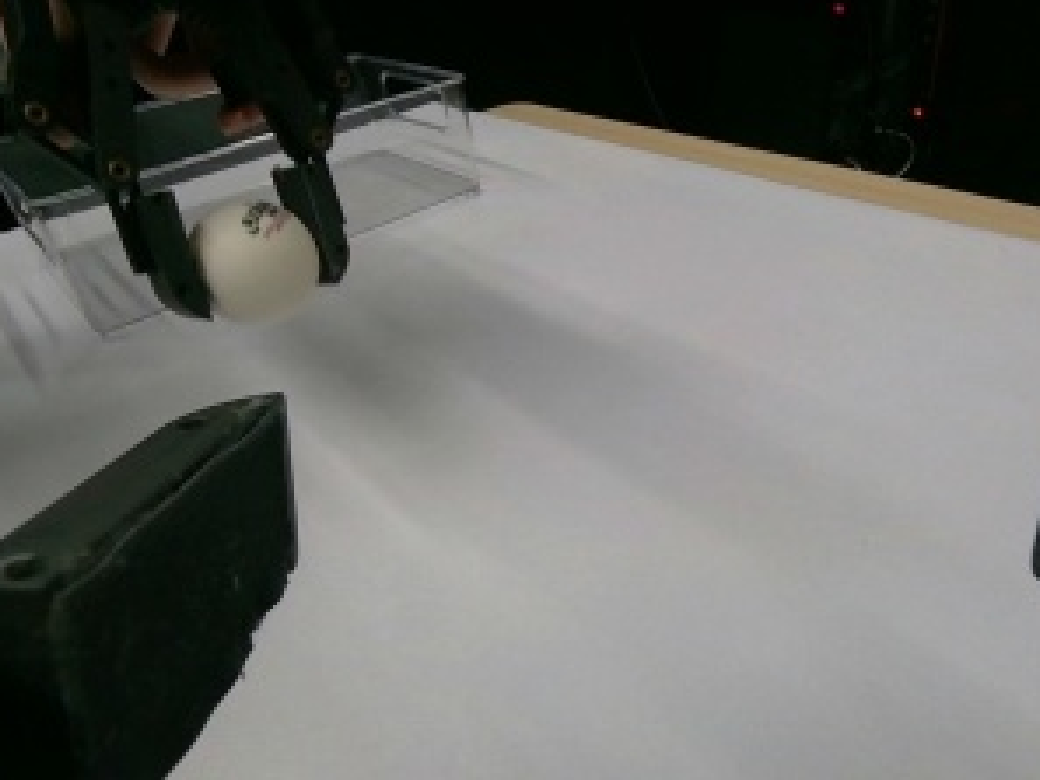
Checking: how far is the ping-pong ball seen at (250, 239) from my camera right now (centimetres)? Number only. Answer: 23
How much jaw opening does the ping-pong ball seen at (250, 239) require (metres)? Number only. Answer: 0.03
